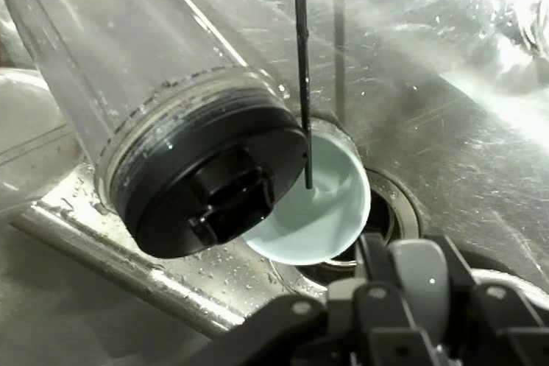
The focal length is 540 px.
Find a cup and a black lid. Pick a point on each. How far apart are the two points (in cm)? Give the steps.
Cup: pixel (312, 227), depth ≈ 37.0 cm
Black lid: pixel (198, 188), depth ≈ 22.4 cm
Difference in the image plane ≈ 5.0 cm
Depth difference = 37.0 - 22.4 = 14.6 cm
Distance = √(difference in the image plane² + depth difference²) = √(5.0² + 14.6²) = 15.4 cm
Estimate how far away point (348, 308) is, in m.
0.125
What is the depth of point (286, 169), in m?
0.274
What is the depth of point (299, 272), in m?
0.427
